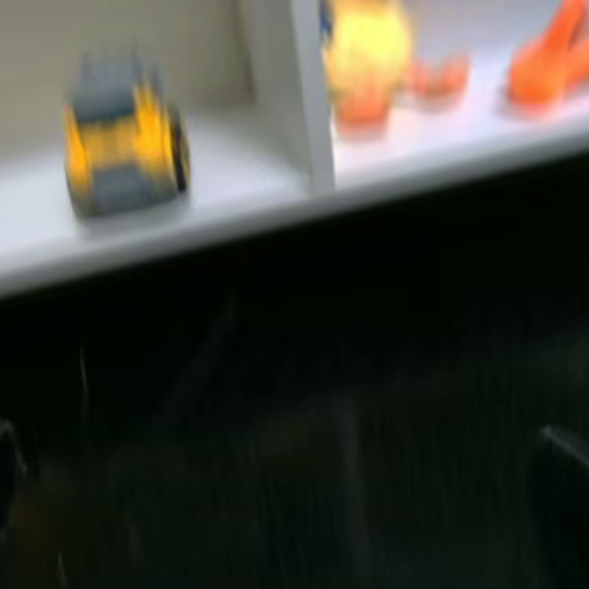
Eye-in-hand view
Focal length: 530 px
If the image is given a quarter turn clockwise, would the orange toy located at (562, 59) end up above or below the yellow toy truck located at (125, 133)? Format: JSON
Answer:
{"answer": "below"}
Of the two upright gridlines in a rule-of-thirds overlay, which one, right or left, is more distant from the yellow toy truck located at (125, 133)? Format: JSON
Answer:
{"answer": "right"}
